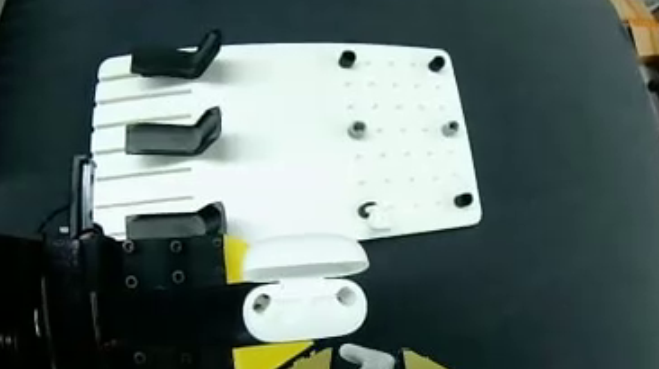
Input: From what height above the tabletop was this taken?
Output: ~27.0 cm
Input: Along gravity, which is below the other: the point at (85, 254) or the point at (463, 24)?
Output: the point at (463, 24)
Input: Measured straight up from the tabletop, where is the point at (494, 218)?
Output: ~0.0 cm
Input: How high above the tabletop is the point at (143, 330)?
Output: ~11.7 cm
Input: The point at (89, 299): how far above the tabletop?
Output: ~12.5 cm
